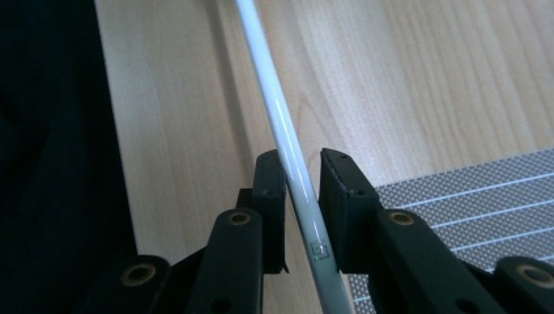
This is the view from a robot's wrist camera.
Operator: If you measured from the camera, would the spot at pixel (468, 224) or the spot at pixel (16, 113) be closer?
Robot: the spot at pixel (468, 224)
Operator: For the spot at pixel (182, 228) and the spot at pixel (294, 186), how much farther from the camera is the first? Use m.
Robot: 0.054 meters
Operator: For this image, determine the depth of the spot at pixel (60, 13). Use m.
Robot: 0.172 meters
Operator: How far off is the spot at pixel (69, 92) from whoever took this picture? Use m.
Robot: 0.162 meters
